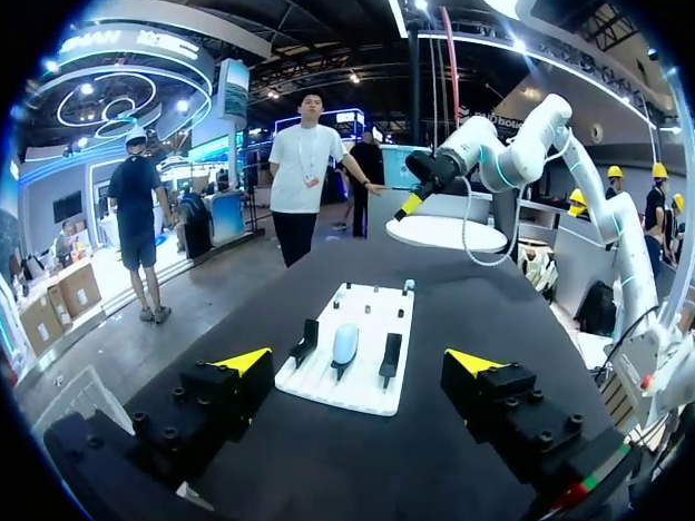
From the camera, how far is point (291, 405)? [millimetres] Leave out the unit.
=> 226
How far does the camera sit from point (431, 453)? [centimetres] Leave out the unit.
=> 15.7
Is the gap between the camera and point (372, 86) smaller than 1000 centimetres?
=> Yes.
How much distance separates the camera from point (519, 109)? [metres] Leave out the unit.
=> 3.791
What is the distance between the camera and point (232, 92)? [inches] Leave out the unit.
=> 95.5
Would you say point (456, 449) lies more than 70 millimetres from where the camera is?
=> Yes.
